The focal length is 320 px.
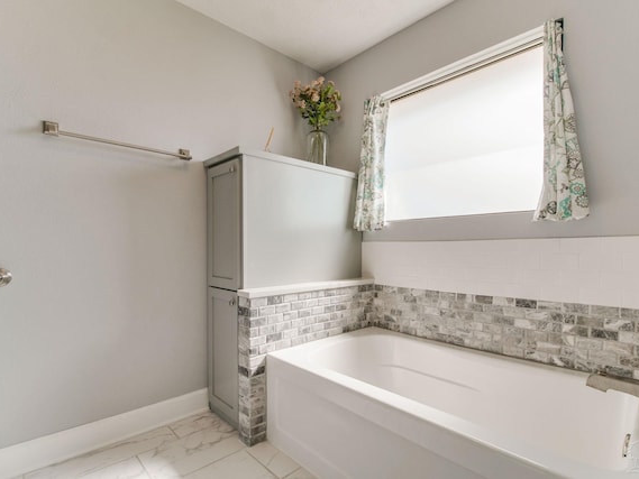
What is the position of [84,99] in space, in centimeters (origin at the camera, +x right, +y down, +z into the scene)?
(-123, -74, 171)

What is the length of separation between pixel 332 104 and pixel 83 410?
2.50 metres

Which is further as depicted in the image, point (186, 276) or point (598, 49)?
point (186, 276)

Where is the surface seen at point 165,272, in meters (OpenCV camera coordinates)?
(-0.94, 0.20, 1.98)

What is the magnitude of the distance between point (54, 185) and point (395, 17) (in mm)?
2264

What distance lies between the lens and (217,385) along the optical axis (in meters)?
2.04

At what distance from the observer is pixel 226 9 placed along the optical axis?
2086 millimetres

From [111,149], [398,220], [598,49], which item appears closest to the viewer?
[598,49]

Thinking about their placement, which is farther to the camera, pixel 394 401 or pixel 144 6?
pixel 144 6

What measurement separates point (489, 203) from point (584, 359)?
898mm

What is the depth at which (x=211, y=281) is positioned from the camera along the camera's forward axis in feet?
6.86

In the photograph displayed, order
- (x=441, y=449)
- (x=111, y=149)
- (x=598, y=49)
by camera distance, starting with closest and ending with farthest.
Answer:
1. (x=441, y=449)
2. (x=598, y=49)
3. (x=111, y=149)

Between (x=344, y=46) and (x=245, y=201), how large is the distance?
5.05ft

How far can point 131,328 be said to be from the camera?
6.09ft

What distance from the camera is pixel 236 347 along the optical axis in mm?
1867

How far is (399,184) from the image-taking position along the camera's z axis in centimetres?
233

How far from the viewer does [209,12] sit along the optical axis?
2.12 meters

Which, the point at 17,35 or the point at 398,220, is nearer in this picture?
the point at 17,35

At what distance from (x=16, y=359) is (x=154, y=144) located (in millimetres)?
1287

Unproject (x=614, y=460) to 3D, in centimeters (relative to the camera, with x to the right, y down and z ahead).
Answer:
(101, 76, 106)

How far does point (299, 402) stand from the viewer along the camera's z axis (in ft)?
5.12

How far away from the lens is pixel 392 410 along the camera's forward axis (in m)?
1.15

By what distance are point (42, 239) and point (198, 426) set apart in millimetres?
1326
